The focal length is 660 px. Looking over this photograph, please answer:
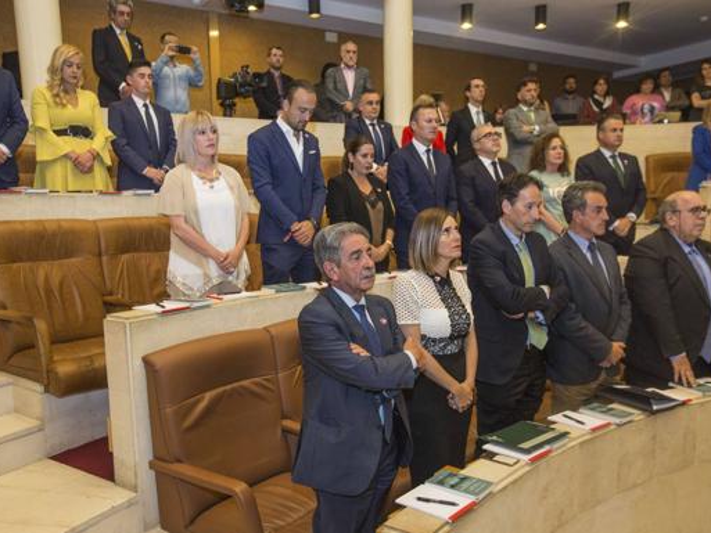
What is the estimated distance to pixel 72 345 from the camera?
10.3ft

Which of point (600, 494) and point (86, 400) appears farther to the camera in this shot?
point (86, 400)

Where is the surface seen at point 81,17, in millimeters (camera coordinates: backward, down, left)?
(-8265, -3158, 3473)

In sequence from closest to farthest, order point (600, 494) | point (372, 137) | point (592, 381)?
point (600, 494), point (592, 381), point (372, 137)

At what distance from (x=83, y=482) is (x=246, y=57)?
8.33 metres

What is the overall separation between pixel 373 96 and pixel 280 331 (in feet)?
8.51

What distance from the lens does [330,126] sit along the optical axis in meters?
6.97

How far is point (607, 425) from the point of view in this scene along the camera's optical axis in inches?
92.6

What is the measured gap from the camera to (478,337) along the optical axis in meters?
2.76

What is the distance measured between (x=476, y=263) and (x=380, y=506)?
109cm

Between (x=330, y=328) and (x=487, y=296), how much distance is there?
1036 millimetres

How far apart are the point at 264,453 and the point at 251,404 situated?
0.18 m

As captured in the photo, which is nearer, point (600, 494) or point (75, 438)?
point (600, 494)

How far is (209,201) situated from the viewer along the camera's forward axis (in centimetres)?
292

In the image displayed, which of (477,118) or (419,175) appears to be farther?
(477,118)

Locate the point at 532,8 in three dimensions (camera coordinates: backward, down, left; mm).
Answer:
(-9637, -3726, -2561)

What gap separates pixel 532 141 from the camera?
18.9ft

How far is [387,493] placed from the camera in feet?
6.88

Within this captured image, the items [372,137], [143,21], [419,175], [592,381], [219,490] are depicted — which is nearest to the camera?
[219,490]

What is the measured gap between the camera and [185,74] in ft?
17.9

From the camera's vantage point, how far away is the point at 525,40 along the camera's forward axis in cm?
1130

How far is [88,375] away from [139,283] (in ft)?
2.69

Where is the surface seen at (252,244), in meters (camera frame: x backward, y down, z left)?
(-4.21, -0.14, 0.66)
